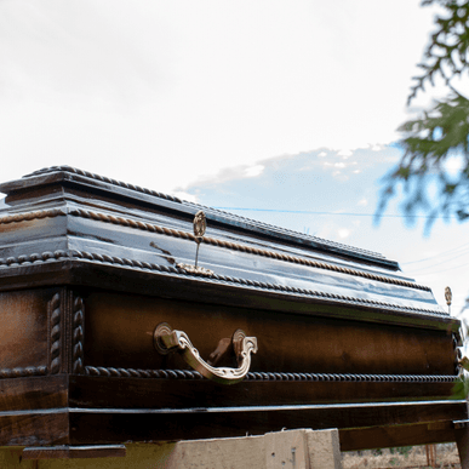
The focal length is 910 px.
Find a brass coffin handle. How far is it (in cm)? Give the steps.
Location: (196, 361)
Endpoints: (155, 339), (249, 365)
Size in pixels = √((249 − 155)² + (365 − 339)²) = 98 px
Physical size ≈ 24.5 cm
Depth = focal length × physical size ÷ size in pixels = 910 × 24.5 ÷ 98 = 227.5 cm
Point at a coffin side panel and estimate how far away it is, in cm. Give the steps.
Location: (272, 331)
Endpoints: (86, 324), (453, 353)
Size in pixels = √((453 − 86)² + (353 − 324)²) = 368 px
Physical size ≈ 107.8 cm
Depth = focal length × physical size ÷ size in pixels = 910 × 107.8 ÷ 368 = 266.6 cm
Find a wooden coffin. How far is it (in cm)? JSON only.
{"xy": [129, 322], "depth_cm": 223.8}
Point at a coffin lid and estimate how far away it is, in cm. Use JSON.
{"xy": [144, 249], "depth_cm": 245.0}
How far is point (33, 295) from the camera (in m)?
2.16
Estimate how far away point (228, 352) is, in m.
2.48
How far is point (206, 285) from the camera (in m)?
2.43
